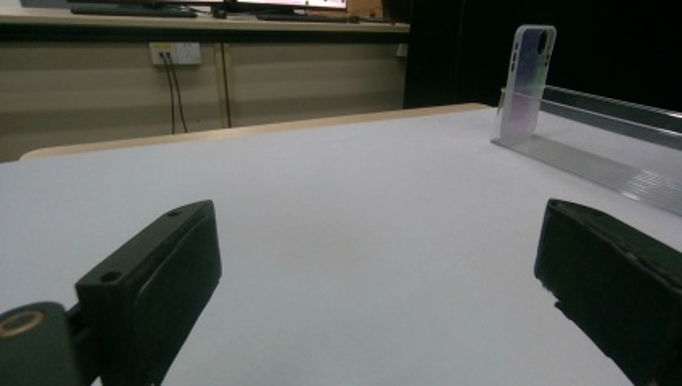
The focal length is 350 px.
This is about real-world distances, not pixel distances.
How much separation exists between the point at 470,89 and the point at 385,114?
0.97m

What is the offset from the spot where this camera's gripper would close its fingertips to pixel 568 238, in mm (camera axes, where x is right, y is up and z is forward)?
(44, -4, -30)

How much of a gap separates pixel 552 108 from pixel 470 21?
3.808 ft

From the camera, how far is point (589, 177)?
1.259 ft

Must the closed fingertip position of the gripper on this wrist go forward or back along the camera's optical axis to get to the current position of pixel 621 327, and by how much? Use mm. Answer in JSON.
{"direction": "back", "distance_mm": 44}

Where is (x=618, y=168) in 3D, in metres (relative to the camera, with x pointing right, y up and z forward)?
(0.288, 0.025, 0.357)

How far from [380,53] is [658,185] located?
1.64 m

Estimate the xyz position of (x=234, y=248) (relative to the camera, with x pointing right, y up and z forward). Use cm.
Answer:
(-7.6, -4.0, 25.0)

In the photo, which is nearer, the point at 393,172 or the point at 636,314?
the point at 636,314

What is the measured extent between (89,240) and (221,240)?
0.09m

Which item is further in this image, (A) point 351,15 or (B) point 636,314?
(A) point 351,15

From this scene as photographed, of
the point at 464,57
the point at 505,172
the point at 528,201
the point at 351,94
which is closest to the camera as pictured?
the point at 528,201

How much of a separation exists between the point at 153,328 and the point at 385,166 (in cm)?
34.2

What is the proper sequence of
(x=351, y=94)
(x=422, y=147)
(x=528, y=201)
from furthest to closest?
(x=351, y=94), (x=422, y=147), (x=528, y=201)

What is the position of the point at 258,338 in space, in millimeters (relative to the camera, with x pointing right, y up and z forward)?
(-44, -78, 186)

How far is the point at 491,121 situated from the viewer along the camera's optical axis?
1.841 feet

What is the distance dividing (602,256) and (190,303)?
9.0cm

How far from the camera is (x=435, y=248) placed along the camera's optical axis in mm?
265

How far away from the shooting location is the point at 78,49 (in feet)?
3.73

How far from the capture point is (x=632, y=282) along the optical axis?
66 mm

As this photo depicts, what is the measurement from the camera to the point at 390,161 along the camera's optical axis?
40.0 centimetres

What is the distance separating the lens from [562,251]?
8.5cm

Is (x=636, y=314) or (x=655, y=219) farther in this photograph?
(x=655, y=219)

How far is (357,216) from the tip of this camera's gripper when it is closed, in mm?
185

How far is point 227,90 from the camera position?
4.834 ft

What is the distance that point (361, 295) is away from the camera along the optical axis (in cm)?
21.9

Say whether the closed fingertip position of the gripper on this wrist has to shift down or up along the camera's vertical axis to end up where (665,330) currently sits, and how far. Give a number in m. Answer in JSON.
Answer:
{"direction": "down", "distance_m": 0.017}
